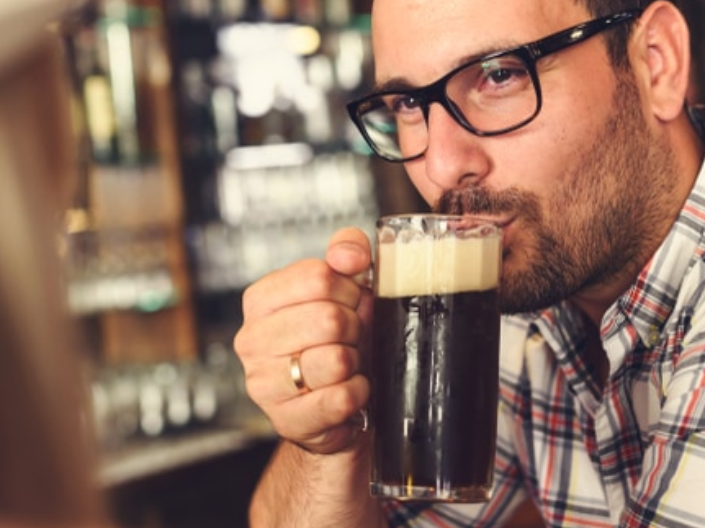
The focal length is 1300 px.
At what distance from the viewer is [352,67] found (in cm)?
464

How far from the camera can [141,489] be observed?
11.6ft

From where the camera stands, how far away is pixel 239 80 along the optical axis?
170 inches

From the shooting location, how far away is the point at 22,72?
61 centimetres

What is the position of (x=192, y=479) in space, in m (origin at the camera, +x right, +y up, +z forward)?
(-0.44, -0.59, 3.63)

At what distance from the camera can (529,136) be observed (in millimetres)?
1462

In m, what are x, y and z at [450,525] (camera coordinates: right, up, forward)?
(0.13, -0.33, 1.66)

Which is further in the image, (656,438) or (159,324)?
(159,324)

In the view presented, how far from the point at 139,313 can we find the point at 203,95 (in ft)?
2.38

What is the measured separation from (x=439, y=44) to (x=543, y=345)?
42cm

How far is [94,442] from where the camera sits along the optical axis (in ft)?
2.15

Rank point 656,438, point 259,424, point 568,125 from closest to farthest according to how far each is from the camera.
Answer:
point 656,438 → point 568,125 → point 259,424

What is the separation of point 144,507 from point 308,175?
4.58 ft

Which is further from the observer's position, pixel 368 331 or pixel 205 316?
pixel 205 316

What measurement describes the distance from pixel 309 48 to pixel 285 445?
3.13m

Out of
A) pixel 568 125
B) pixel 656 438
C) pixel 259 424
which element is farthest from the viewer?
pixel 259 424

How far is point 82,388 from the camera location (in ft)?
2.12

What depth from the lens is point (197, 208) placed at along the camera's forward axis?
163 inches

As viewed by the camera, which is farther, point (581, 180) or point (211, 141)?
point (211, 141)

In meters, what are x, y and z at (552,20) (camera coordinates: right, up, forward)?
(0.23, 0.28, 1.47)

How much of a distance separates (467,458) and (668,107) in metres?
0.55

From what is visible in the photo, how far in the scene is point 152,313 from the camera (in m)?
4.08

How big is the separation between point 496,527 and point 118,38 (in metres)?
2.66
